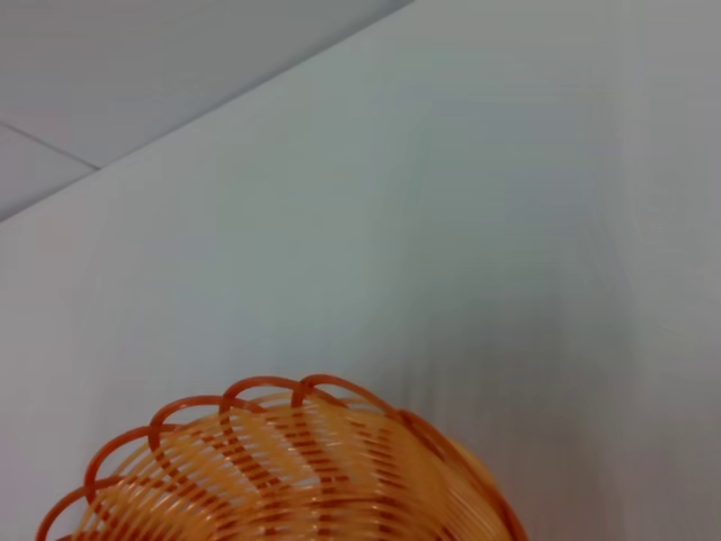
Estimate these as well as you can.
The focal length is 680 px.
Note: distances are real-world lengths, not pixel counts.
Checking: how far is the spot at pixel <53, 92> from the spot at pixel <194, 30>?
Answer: Roughly 4.9 inches.
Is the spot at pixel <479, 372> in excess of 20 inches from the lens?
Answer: No.
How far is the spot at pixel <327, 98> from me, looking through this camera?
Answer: Roughly 15.4 inches.
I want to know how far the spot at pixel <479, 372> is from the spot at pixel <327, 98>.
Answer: Roughly 7.7 inches.
